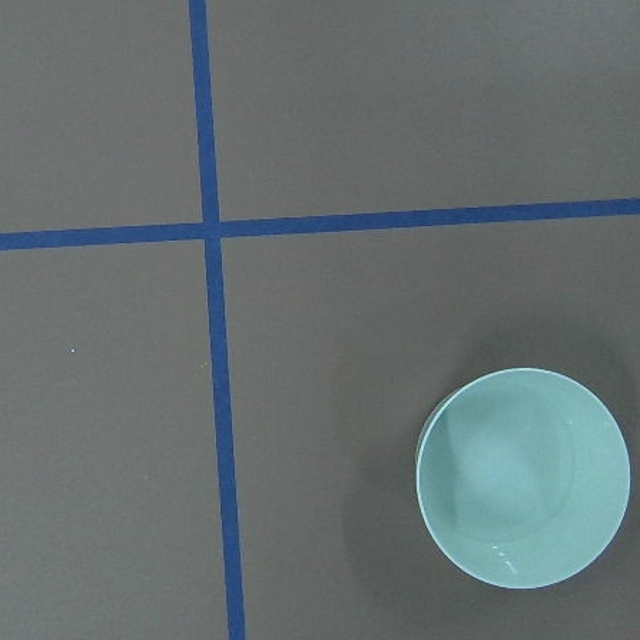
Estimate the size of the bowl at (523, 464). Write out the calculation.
Physical size ≈ 12.4 cm
Opposite edges: (523, 368), (523, 587)
Size in the image = 587 - 368 = 219 px
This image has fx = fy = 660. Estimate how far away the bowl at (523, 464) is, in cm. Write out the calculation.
Distance = focal length · physical size / size in the image = 660 · 12.4 / 219 = 37.4 cm
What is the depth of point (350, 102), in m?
0.408
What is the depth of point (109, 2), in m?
0.401
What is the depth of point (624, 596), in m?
0.412
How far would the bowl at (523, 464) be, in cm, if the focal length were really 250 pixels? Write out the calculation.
Distance = focal length · physical size / size in the image = 250 · 12.4 / 219 = 14.2 cm
